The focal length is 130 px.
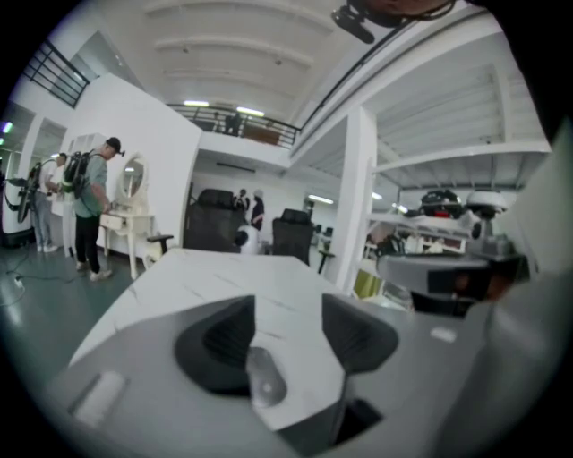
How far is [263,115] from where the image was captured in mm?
4954

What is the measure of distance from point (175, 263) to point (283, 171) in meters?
4.088

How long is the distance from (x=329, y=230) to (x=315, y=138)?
4.739 meters

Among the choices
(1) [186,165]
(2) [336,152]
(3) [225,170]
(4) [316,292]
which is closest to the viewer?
(4) [316,292]

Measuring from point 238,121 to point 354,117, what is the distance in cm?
312.0

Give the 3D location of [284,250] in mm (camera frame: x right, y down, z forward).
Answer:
(-39, 224, 1462)

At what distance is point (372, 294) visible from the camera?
2.033 metres

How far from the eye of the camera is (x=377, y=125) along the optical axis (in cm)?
146.6

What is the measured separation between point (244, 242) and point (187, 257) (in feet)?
2.672

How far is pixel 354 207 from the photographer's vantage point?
3.555 feet

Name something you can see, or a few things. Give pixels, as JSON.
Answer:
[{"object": "mouse", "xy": [266, 376]}]

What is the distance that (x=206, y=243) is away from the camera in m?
1.068

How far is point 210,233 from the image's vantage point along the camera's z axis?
3.547 feet

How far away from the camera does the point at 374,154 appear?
110.1cm

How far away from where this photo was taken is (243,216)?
1.129 m

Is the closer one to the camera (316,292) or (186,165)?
(316,292)

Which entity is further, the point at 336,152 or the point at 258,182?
the point at 258,182

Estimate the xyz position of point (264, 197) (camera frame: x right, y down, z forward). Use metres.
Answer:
(-0.744, -1.039, 4.218)
